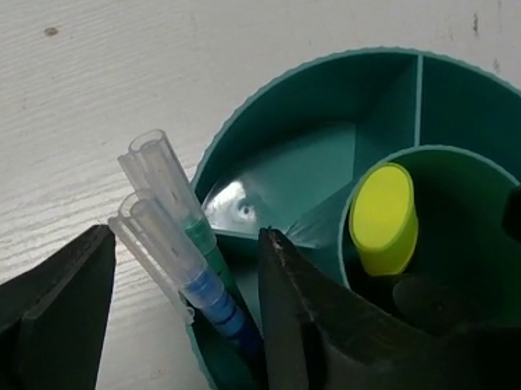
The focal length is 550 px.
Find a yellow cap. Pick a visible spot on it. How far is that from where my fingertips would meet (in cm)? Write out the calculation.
Where the fingertips would meet: at (183, 238), depth ≈ 14.9 cm
Yellow cap: at (382, 210), depth ≈ 14.5 cm
Forward = object depth - fingertip depth = 14.5 - 14.9 = -0.4 cm
Right of the fingertips ≈ 5.3 cm
Down from the fingertips ≈ -0.8 cm
Total distance = √(forward² + right² + down²) = √((-0.4)² + 5.3² + (-0.8)²) = 5.4 cm
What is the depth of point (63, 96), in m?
0.28
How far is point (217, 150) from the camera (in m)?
0.19
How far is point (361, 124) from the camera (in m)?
0.25
